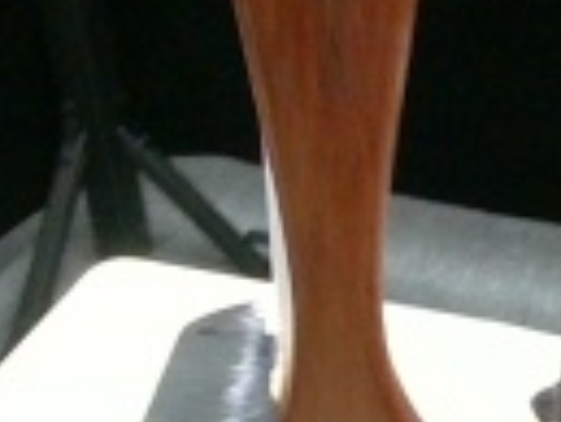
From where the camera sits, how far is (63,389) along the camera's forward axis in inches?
24.16

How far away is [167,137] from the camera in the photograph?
166.5cm

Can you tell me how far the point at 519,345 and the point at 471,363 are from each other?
0.122 feet

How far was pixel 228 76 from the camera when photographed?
1550 millimetres

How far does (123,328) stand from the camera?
663mm

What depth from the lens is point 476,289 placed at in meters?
1.693

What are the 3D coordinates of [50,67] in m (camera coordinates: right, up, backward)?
(-0.408, 0.251, -1.746)

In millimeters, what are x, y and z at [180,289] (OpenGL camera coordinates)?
(-73, -59, -699)

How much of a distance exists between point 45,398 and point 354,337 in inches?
21.32

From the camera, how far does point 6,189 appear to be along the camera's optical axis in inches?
69.08

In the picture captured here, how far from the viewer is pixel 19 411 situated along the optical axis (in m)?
0.598

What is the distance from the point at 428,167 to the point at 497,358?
99.7cm

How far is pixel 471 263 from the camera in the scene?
1.763 m

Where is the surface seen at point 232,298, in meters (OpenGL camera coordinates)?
(-0.034, -0.064, -0.682)

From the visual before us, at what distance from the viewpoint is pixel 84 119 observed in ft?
5.121
